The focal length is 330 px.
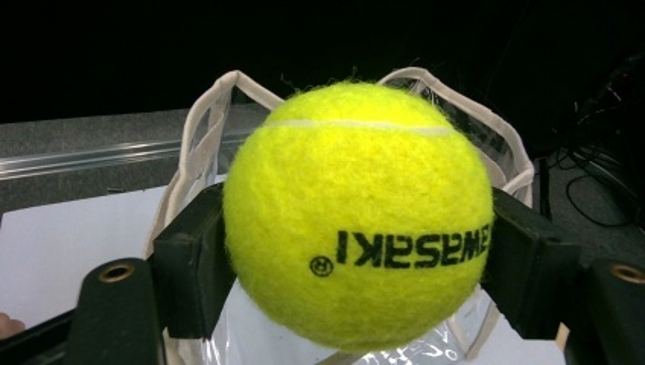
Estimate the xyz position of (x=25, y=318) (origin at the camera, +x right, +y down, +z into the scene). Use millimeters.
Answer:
(-254, 117, 282)

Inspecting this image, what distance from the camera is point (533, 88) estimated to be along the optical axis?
1273mm

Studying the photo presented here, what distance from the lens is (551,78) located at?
1.223 m

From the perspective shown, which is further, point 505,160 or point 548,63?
point 548,63

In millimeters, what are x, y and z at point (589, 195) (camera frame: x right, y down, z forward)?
(1141, 57, 1400)

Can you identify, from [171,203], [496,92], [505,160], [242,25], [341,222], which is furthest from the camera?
[496,92]

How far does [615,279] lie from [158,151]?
133.9cm

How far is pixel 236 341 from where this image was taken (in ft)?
0.972

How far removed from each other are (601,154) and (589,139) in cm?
10.7

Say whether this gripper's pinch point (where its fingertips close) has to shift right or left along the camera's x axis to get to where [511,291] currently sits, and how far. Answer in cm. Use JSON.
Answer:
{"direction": "right", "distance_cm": 3.6}

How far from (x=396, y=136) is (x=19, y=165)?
1466 millimetres

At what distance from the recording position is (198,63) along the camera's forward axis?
1.066 metres

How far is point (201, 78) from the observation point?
3.666ft

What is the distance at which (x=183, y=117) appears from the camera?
1.332m

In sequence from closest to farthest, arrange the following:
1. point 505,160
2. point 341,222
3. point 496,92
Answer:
point 341,222
point 505,160
point 496,92

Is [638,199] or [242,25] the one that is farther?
[638,199]

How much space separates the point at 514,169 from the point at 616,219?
152.7 cm

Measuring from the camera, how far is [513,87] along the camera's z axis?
129.2 centimetres

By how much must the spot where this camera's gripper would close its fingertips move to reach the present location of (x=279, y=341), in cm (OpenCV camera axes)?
(-4.8, 13.9, 18.9)

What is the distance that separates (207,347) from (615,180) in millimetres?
1835

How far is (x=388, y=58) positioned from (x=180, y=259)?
4.349 ft

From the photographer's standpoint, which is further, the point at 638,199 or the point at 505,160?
the point at 638,199

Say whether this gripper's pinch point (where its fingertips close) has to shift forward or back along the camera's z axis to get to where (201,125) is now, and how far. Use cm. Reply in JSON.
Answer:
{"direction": "forward", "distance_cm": 10.9}

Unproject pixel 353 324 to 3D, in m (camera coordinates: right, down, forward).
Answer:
(0.006, 0.029, 0.067)

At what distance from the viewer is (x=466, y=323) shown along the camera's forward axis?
13.06 inches

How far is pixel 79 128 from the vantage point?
1239 mm

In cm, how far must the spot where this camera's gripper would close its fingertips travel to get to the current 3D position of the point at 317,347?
24.1
